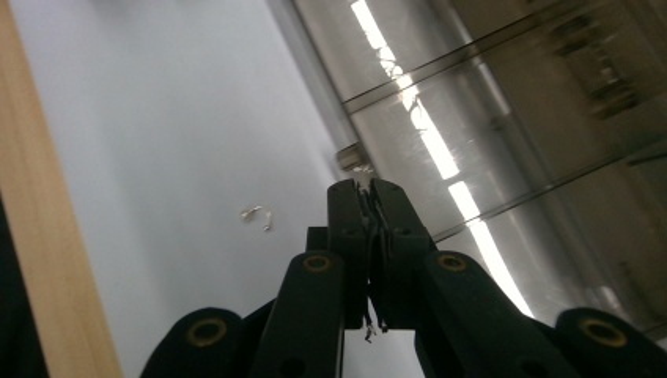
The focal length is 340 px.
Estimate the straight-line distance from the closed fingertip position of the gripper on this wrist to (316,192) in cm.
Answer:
5.7

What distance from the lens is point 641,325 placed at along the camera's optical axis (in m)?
0.150

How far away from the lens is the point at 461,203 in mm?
162

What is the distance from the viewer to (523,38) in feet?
0.550

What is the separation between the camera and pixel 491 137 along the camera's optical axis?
0.164 m

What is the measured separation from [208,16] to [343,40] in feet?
0.242

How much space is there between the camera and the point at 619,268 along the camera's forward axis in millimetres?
153

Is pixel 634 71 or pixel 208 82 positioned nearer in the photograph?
pixel 634 71

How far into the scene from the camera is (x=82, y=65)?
18.2 cm

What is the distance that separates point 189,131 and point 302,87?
62mm

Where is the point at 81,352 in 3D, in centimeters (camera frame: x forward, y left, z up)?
(18.4, 13.6, -8.8)

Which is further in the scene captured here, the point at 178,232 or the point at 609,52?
the point at 178,232

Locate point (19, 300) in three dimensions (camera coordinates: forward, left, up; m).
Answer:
(0.212, 0.195, -0.069)

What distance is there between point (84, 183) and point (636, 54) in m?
0.234

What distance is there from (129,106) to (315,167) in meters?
0.103

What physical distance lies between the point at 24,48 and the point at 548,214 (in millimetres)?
284

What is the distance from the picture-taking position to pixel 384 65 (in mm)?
172

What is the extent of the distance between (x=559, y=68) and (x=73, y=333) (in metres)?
0.288

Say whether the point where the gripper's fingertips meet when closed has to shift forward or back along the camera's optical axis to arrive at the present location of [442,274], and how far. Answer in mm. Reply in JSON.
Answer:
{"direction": "back", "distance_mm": 46}

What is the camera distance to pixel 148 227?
170mm

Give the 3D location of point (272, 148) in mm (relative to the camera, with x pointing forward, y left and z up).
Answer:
(171, 30, 20)

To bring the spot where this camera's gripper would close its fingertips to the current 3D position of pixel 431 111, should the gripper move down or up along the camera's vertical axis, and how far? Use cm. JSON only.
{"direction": "up", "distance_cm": 4.5}

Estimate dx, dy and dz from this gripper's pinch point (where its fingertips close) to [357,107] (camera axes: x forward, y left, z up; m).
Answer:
(0.057, -0.003, 0.046)

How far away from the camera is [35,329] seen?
0.203m

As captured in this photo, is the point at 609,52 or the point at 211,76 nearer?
the point at 609,52
